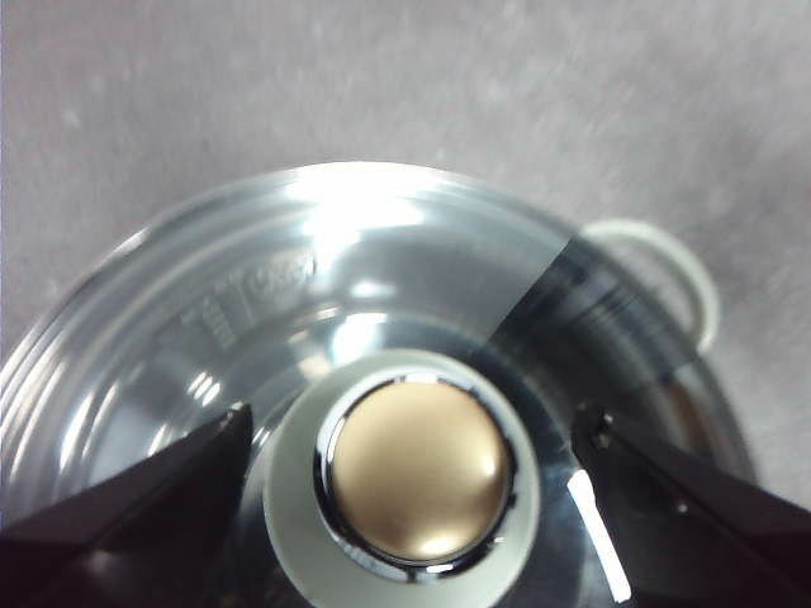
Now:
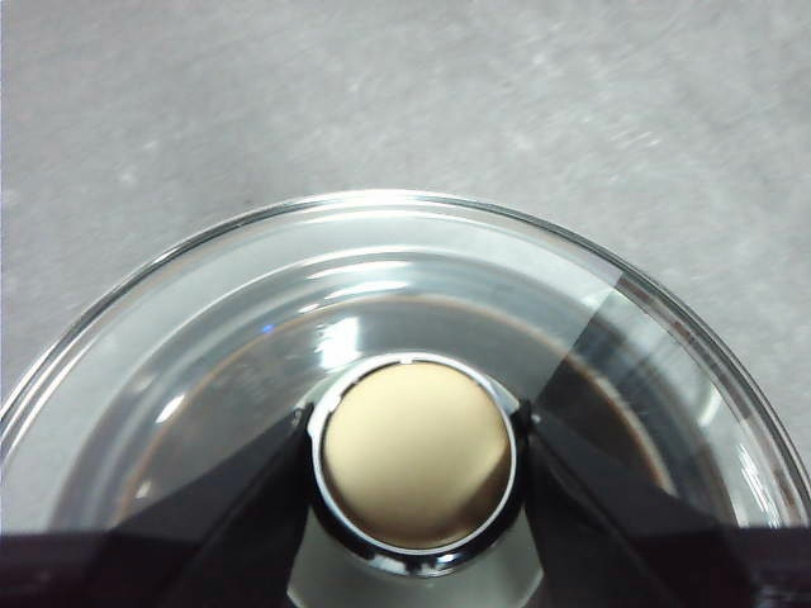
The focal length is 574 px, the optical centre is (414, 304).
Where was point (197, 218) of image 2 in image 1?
[149, 161]
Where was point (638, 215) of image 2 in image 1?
[612, 167]
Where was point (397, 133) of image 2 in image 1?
[366, 78]
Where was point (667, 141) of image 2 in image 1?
[640, 94]
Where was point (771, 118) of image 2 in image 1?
[740, 74]
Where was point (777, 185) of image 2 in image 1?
[747, 140]
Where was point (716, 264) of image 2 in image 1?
[689, 216]
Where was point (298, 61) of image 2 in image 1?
out of view
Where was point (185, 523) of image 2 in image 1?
on the gripper
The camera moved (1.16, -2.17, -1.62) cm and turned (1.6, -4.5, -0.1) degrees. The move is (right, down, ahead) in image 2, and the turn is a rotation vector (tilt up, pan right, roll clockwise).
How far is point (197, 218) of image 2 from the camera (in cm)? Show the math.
In image 1: (149, 161)
Lens distortion: small
Without the rotation = (149, 161) rotated by (-1.6, 4.5, 0.1) degrees = (204, 182)
Disparity in y = 182 - 218 = -36 px
Pixels from centre = 182 - 304 = -122 px
Depth = (focal length * move down - pixels from centre * move ahead) / disparity = (574 * (-2.17) - (-122) * (-1.62)) / (-36) = (-1245.58 - 197.64) / (-36) = -1443.22 / (-36) = 40.1 cm
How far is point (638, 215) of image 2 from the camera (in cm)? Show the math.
In image 1: (612, 167)
Lens distortion: small
Without the rotation = (612, 167) rotated by (-1.6, 4.5, 0.1) degrees = (663, 180)
Disparity in y = 180 - 215 = -35 px
Pixels from centre = 180 - 304 = -124 px
Depth = (focal length * move down - pixels from centre * move ahead) / disparity = (574 * (-2.17) - (-124) * (-1.62)) / (-35) = (-1245.58 - 200.88) / (-35) = -1446.46 / (-35) = 41.3 cm
